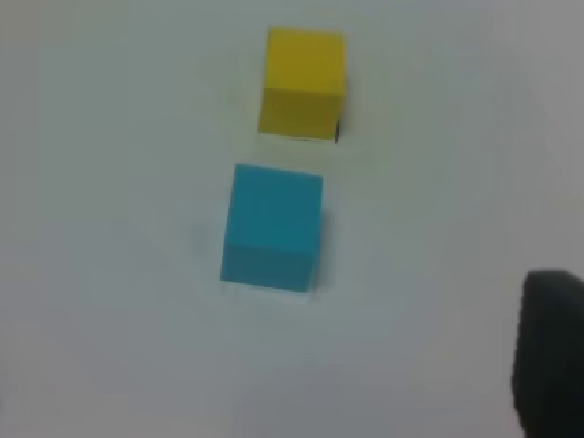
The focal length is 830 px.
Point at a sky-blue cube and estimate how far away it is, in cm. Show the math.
Pixel: (272, 226)
Opposite edges: (266, 286), (283, 171)
Apparent span = √((283 − 266)² + (286 − 171)²) = 116 px
True span ≈ 5.2 cm
Distance = focal length × true span ÷ apparent span = 830 × 5.2 ÷ 116 = 37.2 cm
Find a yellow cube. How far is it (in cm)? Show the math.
Pixel: (304, 82)
Opposite edges: (299, 137), (309, 30)
Apparent span = √((309 − 299)² + (137 − 30)²) = 107 px
True span ≈ 5.5 cm
Distance = focal length × true span ÷ apparent span = 830 × 5.5 ÷ 107 = 42.7 cm
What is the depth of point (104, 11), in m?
0.483
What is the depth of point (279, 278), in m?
0.374
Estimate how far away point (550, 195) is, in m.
0.423
